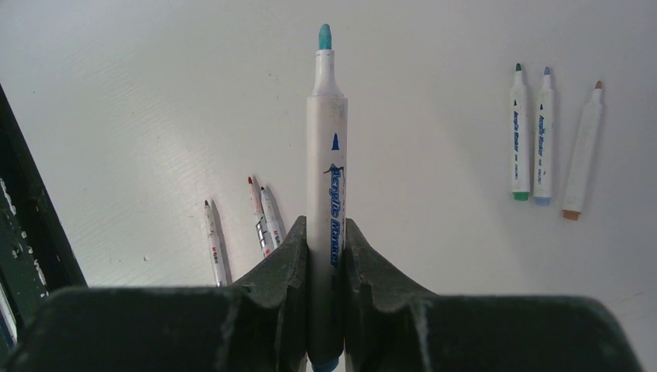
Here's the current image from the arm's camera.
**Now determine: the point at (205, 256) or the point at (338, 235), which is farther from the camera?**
the point at (205, 256)

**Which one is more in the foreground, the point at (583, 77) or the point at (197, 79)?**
the point at (583, 77)

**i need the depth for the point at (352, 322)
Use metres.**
0.080 meters

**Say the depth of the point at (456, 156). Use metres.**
0.282 meters

